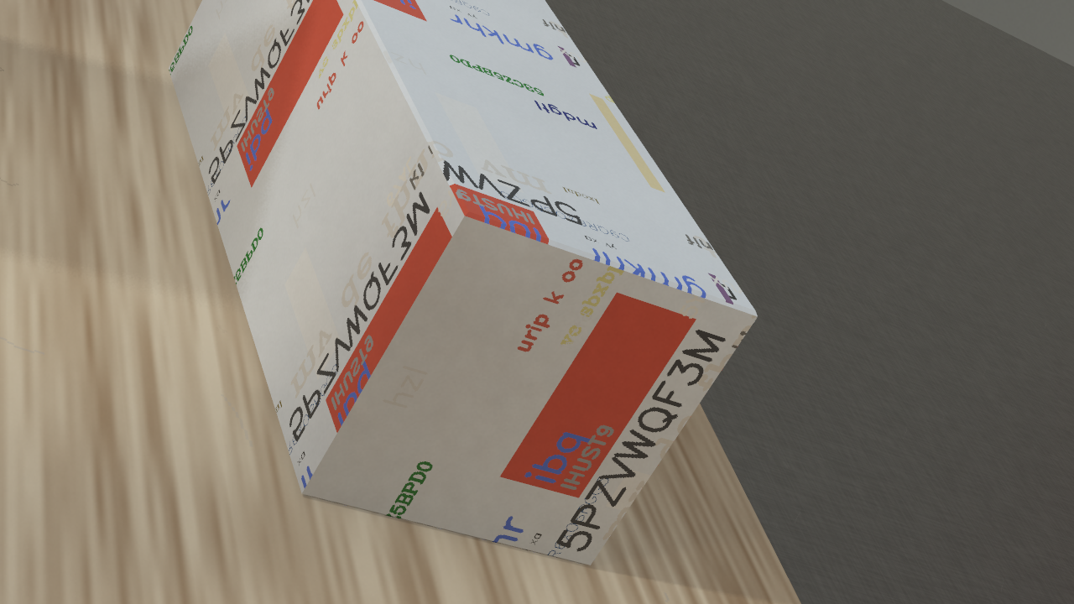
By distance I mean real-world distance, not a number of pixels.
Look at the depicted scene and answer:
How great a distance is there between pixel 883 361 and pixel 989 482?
0.264 meters

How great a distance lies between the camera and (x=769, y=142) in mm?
3452

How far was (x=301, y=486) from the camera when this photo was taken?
401 millimetres

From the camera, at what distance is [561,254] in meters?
0.385

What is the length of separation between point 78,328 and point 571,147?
0.114 m

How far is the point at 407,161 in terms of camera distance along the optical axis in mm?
401

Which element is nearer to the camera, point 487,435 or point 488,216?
point 488,216

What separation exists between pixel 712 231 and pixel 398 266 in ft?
8.251

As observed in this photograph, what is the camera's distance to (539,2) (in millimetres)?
522

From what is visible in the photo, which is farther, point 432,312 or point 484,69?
point 484,69

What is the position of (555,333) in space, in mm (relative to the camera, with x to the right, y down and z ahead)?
(4, 6, 396)

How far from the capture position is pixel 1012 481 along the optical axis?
8.727 feet

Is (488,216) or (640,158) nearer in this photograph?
(488,216)

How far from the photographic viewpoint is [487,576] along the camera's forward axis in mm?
412

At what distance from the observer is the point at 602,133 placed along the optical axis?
1.494 feet

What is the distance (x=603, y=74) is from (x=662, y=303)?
290.2 cm

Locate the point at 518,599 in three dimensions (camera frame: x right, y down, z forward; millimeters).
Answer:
(-4, 62, 410)
